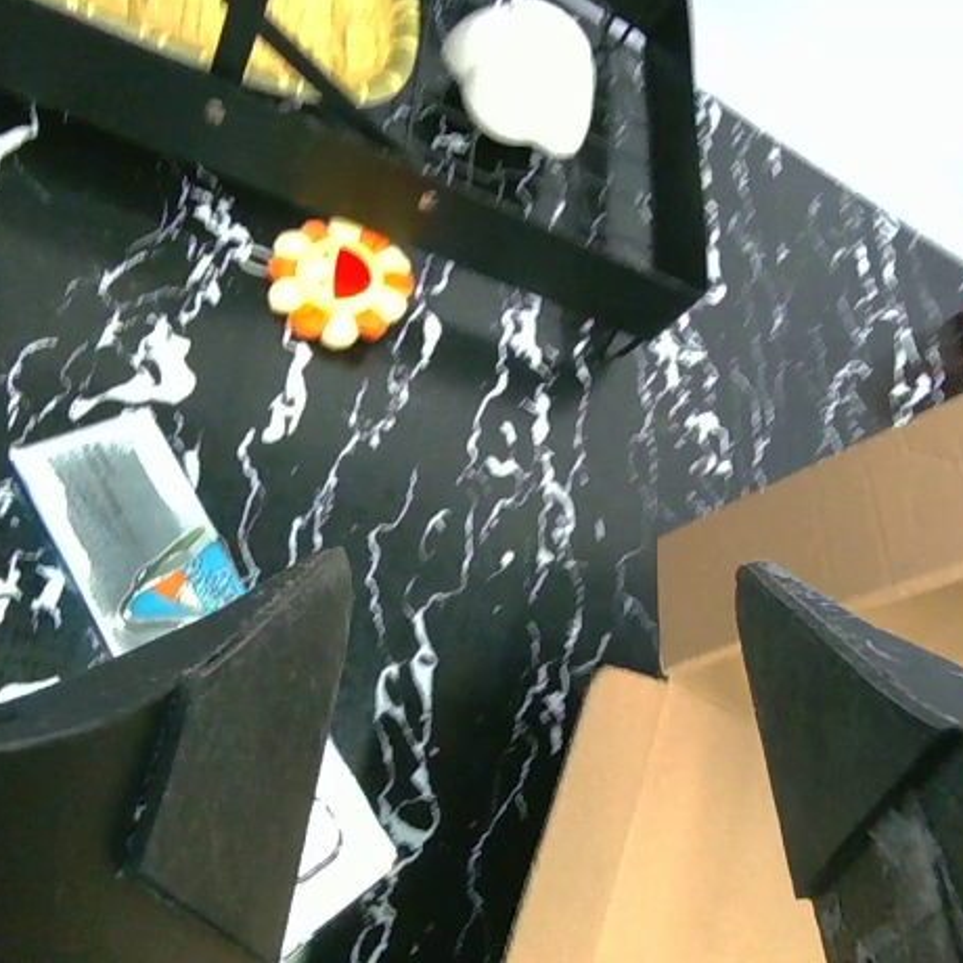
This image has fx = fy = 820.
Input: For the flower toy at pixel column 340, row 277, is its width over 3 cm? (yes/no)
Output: Yes
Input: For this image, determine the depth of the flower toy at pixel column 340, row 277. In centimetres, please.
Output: About 38.1 cm
